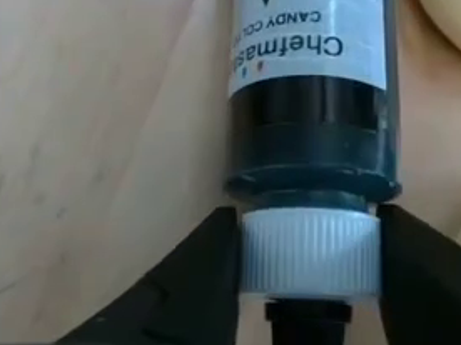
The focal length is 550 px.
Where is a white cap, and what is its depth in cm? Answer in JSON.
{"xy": [311, 247], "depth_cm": 9.3}
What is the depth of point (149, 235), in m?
0.112
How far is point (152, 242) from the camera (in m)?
0.112
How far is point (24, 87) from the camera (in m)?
0.114
